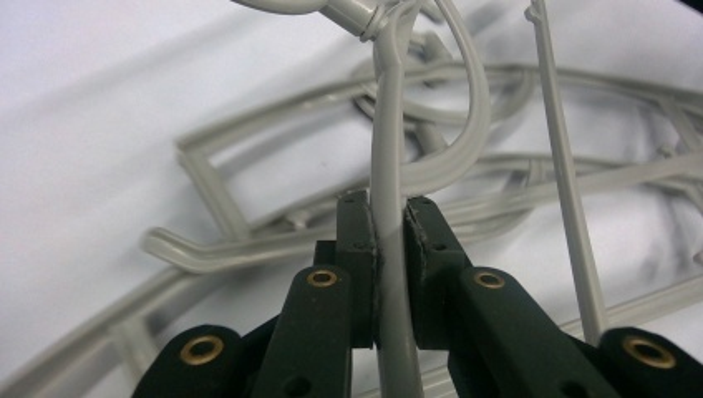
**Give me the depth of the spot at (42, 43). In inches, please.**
Approximately 8.0 inches.

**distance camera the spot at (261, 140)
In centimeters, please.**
Approximately 19.7 centimeters.

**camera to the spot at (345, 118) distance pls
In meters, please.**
Approximately 0.213 meters.

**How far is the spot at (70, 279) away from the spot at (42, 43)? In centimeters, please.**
Approximately 14.4 centimeters.

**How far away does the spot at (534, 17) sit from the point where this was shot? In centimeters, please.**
Approximately 27.4 centimeters.

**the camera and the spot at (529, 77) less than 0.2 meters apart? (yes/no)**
No.

